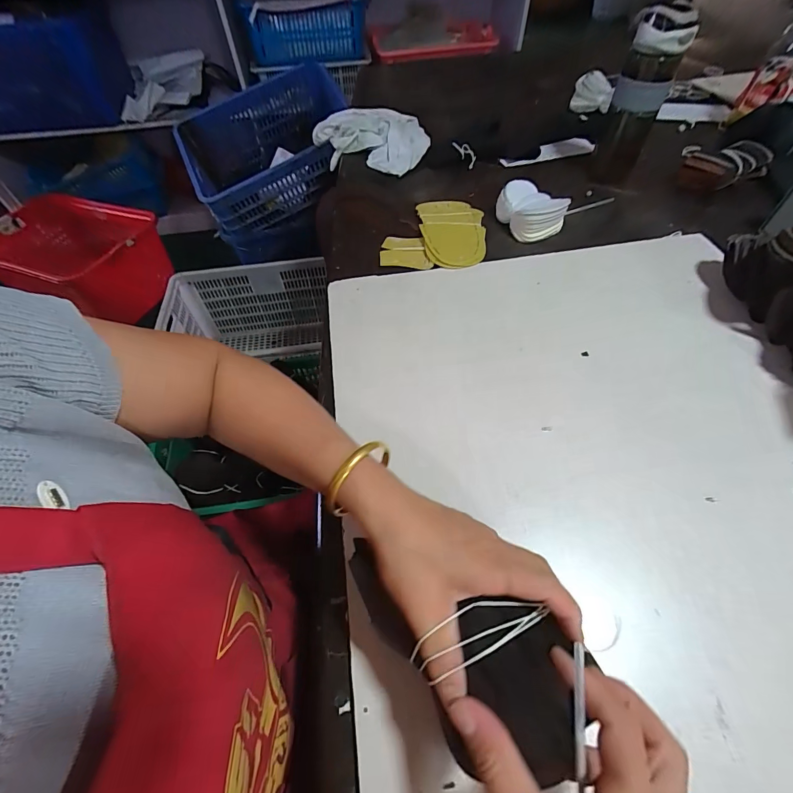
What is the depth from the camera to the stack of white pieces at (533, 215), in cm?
61.3
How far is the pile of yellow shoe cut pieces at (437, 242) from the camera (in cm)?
61.3
